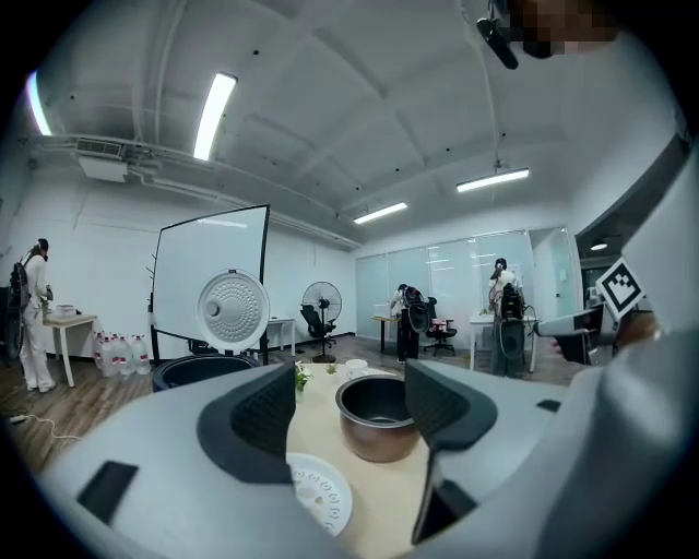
From this vantage point, how far off is the surface at <264, 214>, in feet? Roughly is fine.
Answer:
Around 3 ft.
Where along the depth axis is the surface at <498, 253>, counting from the camera, in feet? Roughly is fine.
Answer:
Close to 9 ft.
Estimate depth: the surface at <364, 335>. Give it in feet. Roughly is fine.
Answer:
It's 15 ft away.
